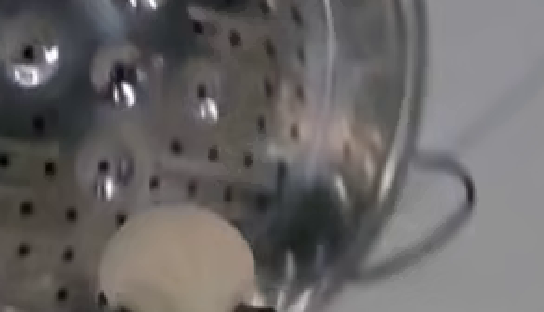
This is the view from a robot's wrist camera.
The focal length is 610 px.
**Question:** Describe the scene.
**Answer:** A shiny, round metal container with many small holes fills most of the view, and a wire loop handle sticks out on its right side. A pale, rounded object is at the bottom of the picture. The surface on the right is plain and light gray, and the image is somewhat blurry.

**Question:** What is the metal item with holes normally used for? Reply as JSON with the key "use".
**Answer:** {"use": "draining or steaming food"}

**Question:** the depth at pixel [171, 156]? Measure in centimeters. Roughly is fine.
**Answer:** 34 cm.

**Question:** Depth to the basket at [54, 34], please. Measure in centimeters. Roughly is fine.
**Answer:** 31 cm.

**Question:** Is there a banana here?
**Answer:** No, there is no banana in view.

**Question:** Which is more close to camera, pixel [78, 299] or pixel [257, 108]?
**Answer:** Pixel [78, 299].

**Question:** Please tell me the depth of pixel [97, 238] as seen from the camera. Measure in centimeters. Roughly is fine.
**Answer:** 33 cm.

